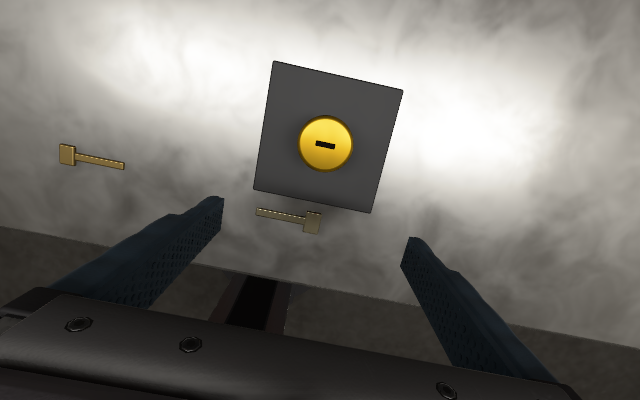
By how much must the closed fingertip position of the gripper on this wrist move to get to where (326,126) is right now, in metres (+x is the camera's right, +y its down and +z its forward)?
(0.009, -0.088, 0.057)

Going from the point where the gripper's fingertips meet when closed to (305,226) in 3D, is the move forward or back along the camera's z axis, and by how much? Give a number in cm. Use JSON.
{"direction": "forward", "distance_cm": 12.3}

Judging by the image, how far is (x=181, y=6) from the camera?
0.915ft

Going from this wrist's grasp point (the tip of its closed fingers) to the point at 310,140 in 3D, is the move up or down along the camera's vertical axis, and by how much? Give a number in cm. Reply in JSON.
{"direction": "up", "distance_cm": 7.7}

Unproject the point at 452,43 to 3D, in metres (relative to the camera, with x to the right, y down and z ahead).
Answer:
(0.127, -0.151, 0.285)

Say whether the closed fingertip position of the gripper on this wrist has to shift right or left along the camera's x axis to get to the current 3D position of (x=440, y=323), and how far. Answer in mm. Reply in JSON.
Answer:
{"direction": "right", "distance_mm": 62}

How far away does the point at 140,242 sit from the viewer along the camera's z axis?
12.1 cm

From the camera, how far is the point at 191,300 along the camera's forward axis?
1.334 meters

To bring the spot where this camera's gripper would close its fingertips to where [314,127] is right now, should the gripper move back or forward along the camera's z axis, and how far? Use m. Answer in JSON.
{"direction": "forward", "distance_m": 0.057}

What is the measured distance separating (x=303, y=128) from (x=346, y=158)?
0.155 feet

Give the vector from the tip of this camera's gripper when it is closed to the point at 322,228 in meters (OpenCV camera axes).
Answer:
(0.006, 0.009, 0.129)

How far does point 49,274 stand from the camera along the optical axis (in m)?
1.306

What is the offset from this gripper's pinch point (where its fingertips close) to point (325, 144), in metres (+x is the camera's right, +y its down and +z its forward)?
(0.009, -0.073, 0.059)

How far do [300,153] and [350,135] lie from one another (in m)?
0.048

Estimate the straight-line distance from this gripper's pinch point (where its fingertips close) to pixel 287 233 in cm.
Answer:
13.6

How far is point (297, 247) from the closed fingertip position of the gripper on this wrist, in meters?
0.141

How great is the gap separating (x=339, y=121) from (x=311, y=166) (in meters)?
0.047

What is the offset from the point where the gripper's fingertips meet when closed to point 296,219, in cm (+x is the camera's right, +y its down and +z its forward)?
(-2.2, -0.1, 12.2)

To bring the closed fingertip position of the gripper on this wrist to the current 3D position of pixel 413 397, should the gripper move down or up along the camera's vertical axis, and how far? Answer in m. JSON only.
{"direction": "down", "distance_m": 0.020}

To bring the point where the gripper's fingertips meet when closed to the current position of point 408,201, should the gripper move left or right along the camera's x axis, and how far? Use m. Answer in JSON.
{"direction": "right", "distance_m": 0.101}
